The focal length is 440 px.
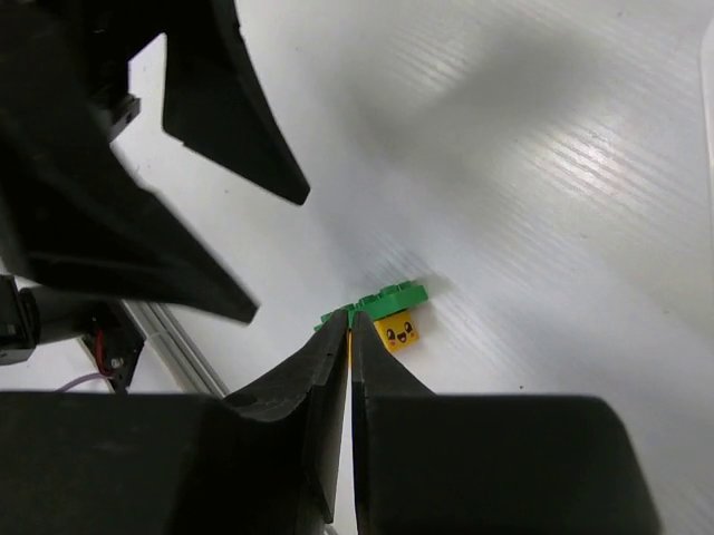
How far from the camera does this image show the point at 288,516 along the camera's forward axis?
0.200ft

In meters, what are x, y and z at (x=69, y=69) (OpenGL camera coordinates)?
(-0.073, 0.048, -0.107)

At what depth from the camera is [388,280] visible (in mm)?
264

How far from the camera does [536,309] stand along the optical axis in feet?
0.707

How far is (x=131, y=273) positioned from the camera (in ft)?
0.531

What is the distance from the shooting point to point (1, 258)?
0.143 metres

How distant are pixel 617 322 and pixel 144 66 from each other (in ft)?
1.399

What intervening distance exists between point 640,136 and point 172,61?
0.651 feet

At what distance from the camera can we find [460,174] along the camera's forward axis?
23.1 centimetres

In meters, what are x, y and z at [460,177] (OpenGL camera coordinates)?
(0.049, 0.046, -0.231)

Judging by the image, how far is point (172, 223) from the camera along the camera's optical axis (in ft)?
0.469

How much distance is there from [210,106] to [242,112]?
0.59 inches

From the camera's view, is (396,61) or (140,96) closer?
(396,61)

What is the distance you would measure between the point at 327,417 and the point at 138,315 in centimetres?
45.4

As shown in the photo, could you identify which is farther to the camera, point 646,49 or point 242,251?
point 242,251

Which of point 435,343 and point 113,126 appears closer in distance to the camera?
point 113,126

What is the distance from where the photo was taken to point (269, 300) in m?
0.327
